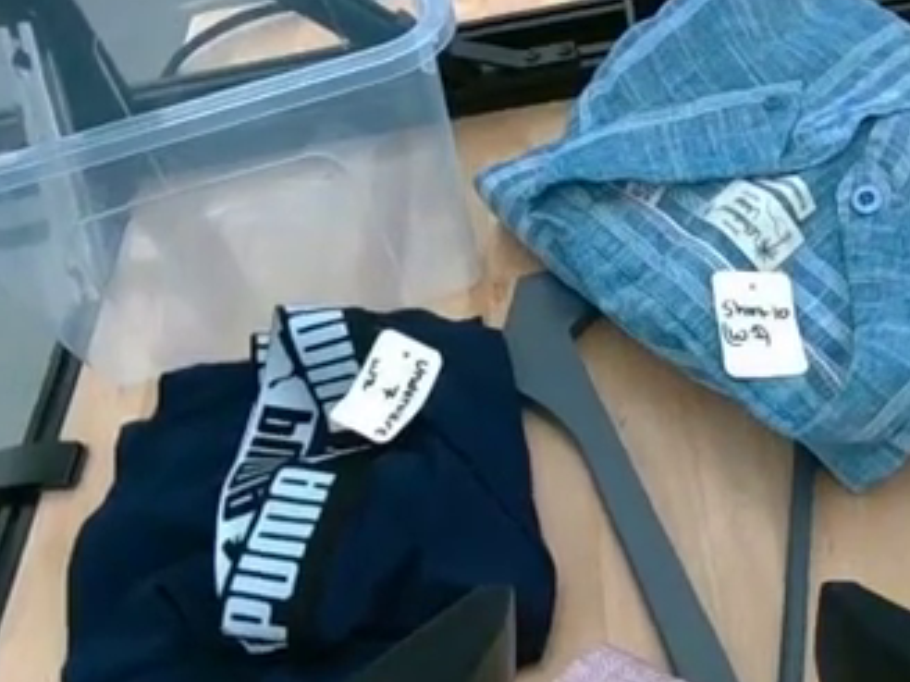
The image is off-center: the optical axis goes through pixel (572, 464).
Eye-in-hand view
Question: Please determine the vector pointing from the gripper's fingertips to the white tag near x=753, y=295, with components in inches along the camera axes (x right, y up, z backward).
Answer: (2.6, 3.5, -10.5)

